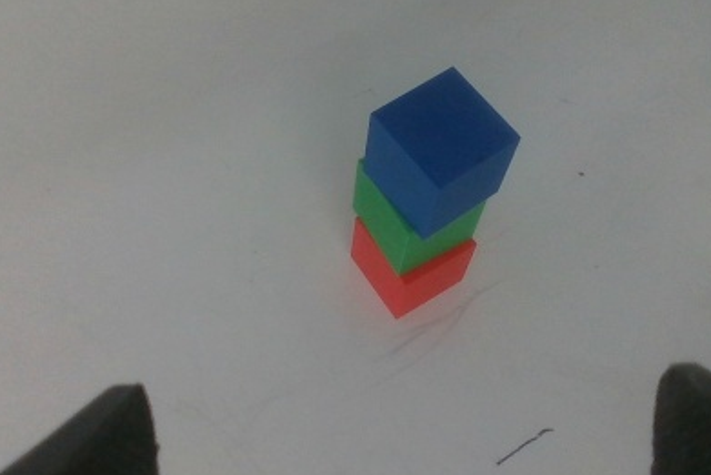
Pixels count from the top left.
left or right from the fingertips to the blue cube seen at (x=440, y=146) ... right
forward gripper travel left to the blue cube seen at (x=440, y=146) (cm) ... 25.8
claw tip to the green cube seen at (x=408, y=248) distance (cm) ... 29.8
